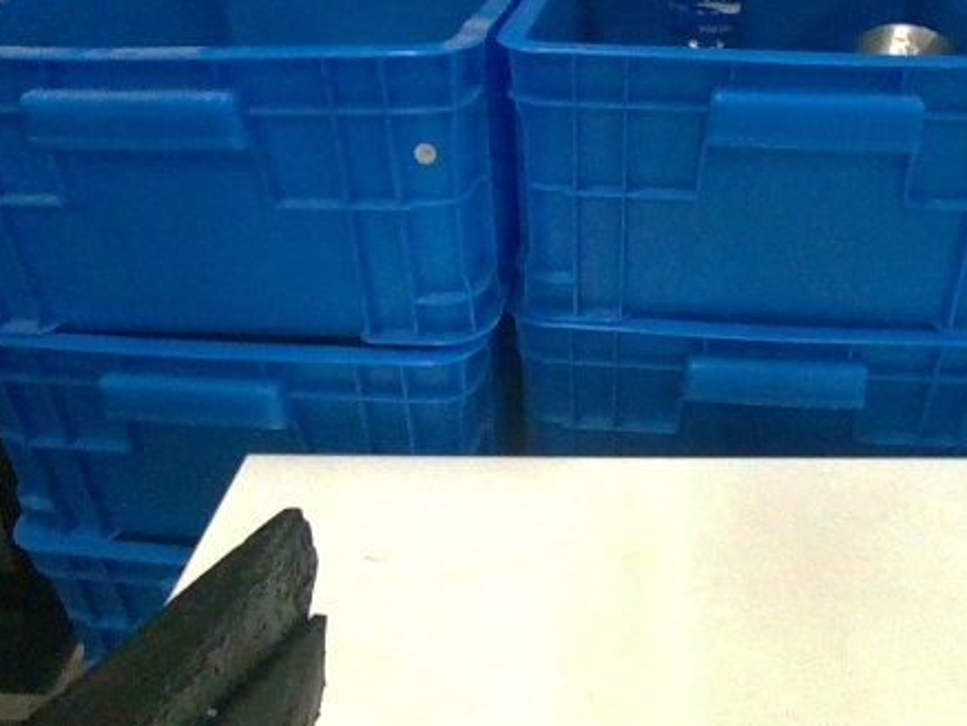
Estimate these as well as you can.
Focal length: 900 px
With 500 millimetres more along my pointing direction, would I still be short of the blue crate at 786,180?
Nope.
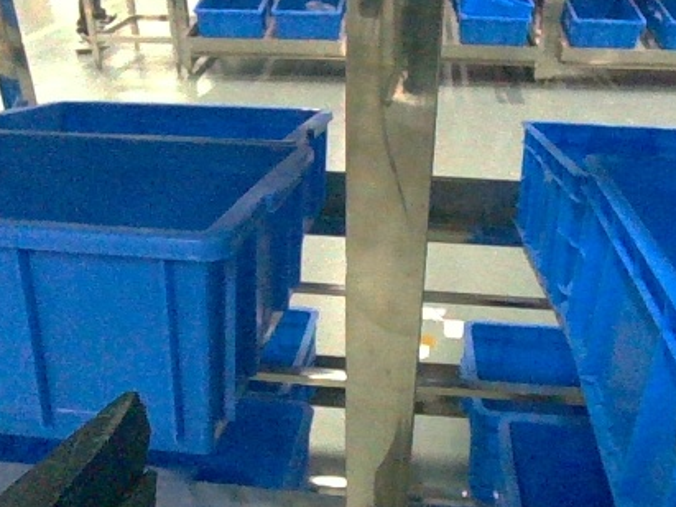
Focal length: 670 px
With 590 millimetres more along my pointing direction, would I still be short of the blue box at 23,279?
Nope.
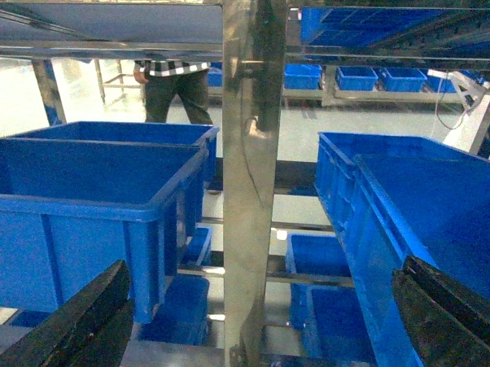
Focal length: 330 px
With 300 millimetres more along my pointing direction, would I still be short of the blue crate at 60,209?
Nope.
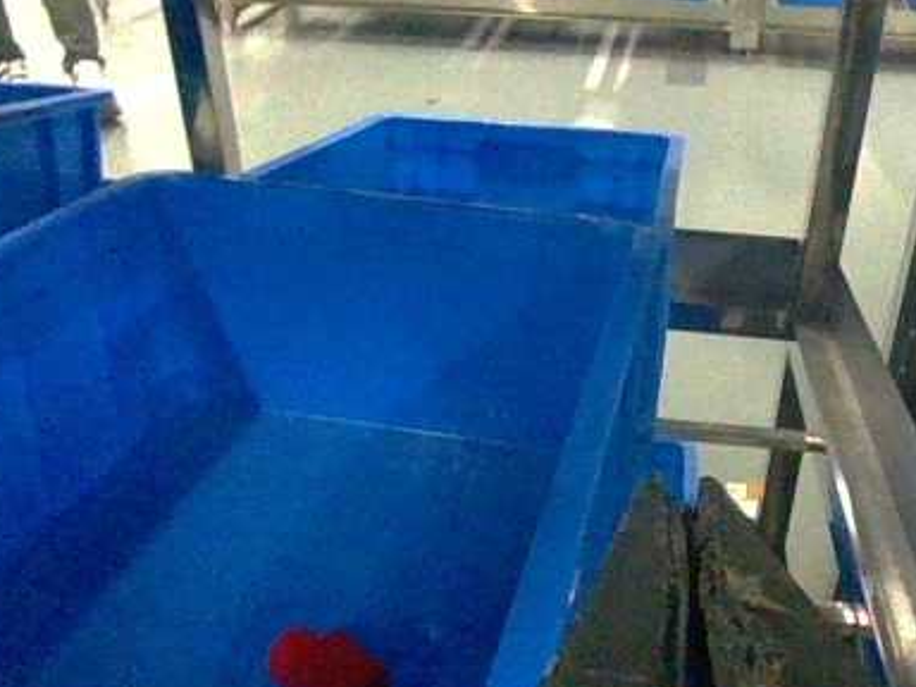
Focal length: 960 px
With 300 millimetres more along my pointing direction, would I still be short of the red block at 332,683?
Nope.
